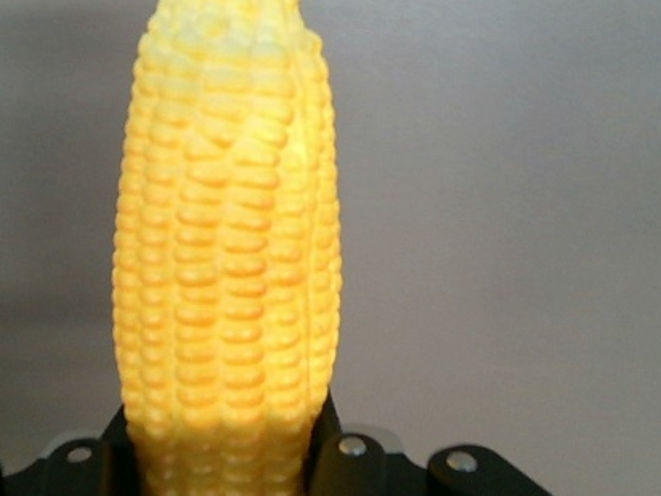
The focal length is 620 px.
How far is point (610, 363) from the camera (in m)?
0.39
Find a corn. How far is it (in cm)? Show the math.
Position in the image: (227, 235)
Edges: (119, 199), (336, 199)
Size in the image = 336 − 119 = 217 px
Physical size ≈ 4.0 cm
Distance from the camera = focal length × physical size ÷ size in the image = 620 × 4.0 ÷ 217 = 11.4 cm
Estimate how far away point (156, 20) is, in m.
0.11
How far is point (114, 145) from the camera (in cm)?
34.4
